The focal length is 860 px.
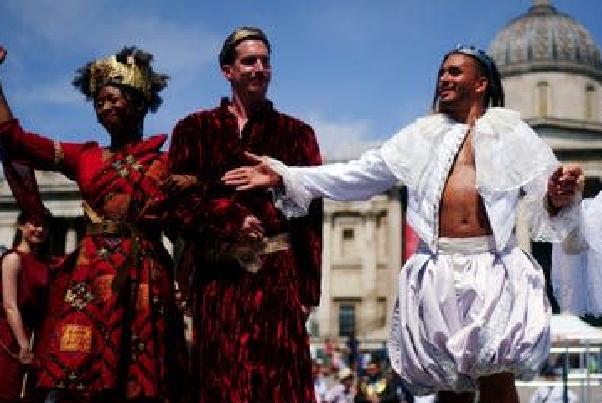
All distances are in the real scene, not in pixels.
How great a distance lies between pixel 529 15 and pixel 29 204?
5796cm

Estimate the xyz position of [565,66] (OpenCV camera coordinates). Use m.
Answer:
(16.82, -8.61, 53.52)

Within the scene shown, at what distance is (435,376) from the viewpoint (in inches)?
144

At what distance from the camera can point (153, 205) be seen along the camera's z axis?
13.2 feet

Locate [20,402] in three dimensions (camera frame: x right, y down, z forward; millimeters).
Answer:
(-1898, 1368, 6003)

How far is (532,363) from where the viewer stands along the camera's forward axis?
3.58 meters

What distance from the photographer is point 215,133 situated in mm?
4069

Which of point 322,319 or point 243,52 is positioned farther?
point 322,319

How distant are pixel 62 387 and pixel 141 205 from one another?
0.88 meters

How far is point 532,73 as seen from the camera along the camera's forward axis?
177 feet

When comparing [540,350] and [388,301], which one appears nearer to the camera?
[540,350]

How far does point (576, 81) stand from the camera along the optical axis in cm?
5314

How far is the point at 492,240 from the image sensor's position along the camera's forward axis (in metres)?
3.73

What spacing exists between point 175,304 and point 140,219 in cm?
44

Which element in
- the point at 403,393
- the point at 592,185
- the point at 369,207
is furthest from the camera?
the point at 369,207

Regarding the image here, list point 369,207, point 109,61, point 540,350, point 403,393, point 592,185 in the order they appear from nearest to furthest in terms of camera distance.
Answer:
point 540,350 → point 109,61 → point 403,393 → point 592,185 → point 369,207

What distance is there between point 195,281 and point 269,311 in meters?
0.43

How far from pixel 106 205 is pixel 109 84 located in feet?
1.96

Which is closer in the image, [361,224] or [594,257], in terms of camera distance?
[594,257]

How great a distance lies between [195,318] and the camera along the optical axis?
13.0ft

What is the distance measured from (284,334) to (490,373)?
3.02 feet

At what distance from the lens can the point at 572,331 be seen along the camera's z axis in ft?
57.5

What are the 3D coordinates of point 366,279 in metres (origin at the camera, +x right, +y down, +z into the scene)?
(4.07, 4.86, 53.17)
